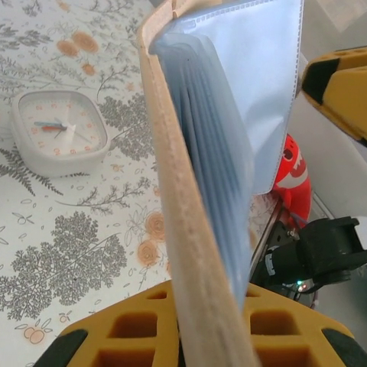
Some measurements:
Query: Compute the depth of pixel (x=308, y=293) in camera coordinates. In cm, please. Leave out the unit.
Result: 49.5
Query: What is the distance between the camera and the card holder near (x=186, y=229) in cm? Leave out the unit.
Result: 5.5
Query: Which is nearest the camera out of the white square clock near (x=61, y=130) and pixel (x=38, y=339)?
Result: pixel (x=38, y=339)
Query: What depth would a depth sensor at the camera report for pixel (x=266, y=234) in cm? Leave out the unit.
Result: 53.8
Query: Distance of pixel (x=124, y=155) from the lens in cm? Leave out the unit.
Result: 41.3
